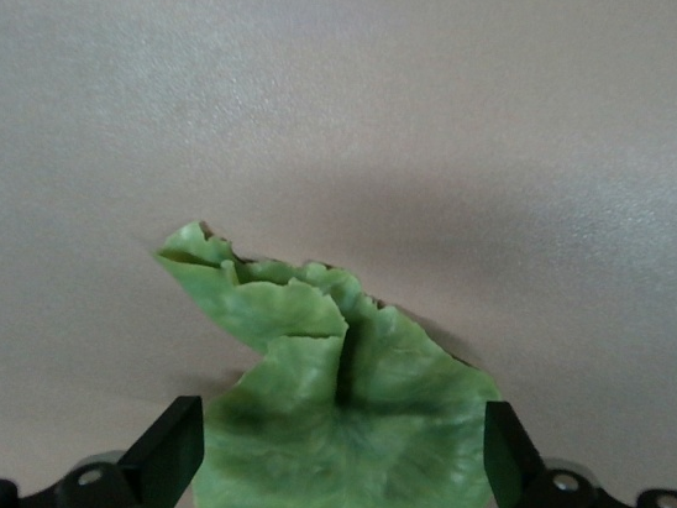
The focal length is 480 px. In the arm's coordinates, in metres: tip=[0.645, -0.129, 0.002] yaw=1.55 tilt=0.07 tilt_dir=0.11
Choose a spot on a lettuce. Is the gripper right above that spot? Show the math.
Lettuce: at (335, 435)
Where the gripper would land: (344, 421)
Offset right in the image ≈ -0.004 m
Offset up in the image ≈ -0.005 m
Image right, in the arm's axes = (cos(yaw), sin(yaw)) = (cos(1.55), sin(1.55)) = (0.021, 1.000)
Image up, in the arm's axes = (-sin(yaw), cos(yaw)) = (-1.000, 0.021)
Move = offset right * image right + offset up * image up = -0.004 * (0.021, 1.000) + (-0.005) * (-1.000, 0.021) = (0.005, -0.004) m
New position = tip + move = (0.645, -0.129) + (0.005, -0.004) = (0.650, -0.133) m
Length of the move = sqrt(0.005^2 + (-0.004)^2) = 0.006 m
Lined up (within 0.02 m)? 0.006 < 0.02, so yes
